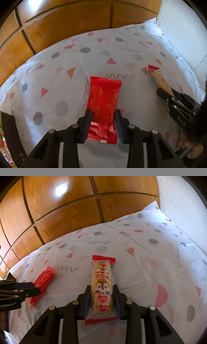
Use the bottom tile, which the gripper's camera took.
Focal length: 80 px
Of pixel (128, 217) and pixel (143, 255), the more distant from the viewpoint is pixel (128, 217).
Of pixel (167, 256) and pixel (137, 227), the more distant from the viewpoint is pixel (137, 227).
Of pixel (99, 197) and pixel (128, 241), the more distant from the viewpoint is pixel (99, 197).
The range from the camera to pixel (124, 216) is 35 centimetres.
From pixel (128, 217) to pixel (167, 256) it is 31 centimetres.
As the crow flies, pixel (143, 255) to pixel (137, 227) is 18 centimetres.
